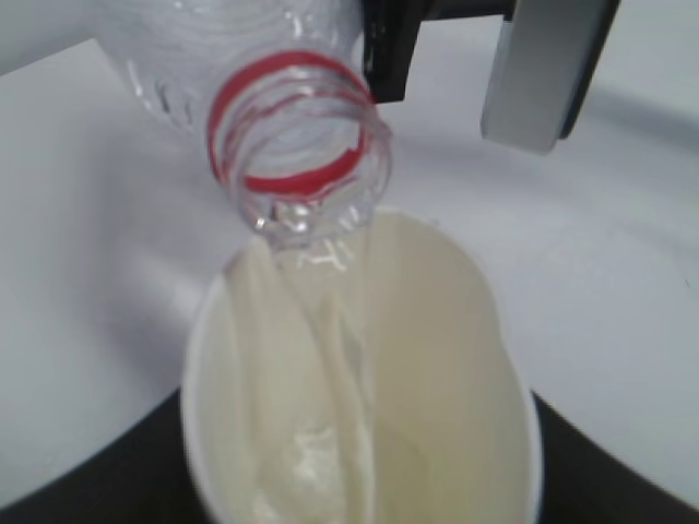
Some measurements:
Operator: Work out how far the spot at (546, 425) is from the camera's viewpoint.
Robot: around 91 millimetres
Operator: camera to the spot at (8, 371) distance pls
Robot: around 225 millimetres
Operator: At what distance from the camera does the spot at (529, 471) appear?
Robot: around 89 millimetres
Operator: Quick one: depth of the spot at (102, 334)?
Robot: around 239 millimetres
